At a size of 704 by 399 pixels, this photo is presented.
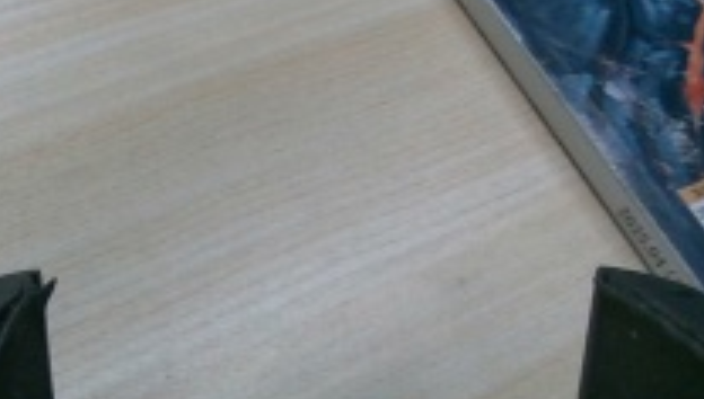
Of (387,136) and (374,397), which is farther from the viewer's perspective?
(387,136)

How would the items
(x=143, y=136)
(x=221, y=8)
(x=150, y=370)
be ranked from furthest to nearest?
(x=221, y=8) → (x=143, y=136) → (x=150, y=370)

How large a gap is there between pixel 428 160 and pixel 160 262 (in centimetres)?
5.7

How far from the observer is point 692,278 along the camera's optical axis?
0.14 metres

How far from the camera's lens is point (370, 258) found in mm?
137

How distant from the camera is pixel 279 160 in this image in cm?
14.4

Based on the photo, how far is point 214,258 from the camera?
0.428 feet

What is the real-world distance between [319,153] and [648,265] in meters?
0.07

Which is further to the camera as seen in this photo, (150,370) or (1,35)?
(1,35)

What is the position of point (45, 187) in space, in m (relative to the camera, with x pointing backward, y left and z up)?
(-0.131, 0.057, 0.002)

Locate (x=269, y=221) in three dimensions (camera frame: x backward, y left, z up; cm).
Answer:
(-13.7, 1.6, -0.4)

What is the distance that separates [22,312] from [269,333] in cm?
5.2

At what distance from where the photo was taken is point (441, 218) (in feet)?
0.47

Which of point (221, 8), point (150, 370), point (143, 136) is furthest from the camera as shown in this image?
point (221, 8)

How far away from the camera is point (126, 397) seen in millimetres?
114

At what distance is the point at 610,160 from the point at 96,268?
99mm

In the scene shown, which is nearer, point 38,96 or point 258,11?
point 38,96

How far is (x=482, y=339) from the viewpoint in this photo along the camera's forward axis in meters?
0.13

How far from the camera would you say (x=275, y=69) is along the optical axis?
0.511ft

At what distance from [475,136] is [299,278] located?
0.05 metres

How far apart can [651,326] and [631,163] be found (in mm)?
70

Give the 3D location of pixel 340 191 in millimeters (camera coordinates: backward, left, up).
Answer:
(-143, 3, 1)

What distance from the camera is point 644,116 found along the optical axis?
0.15m
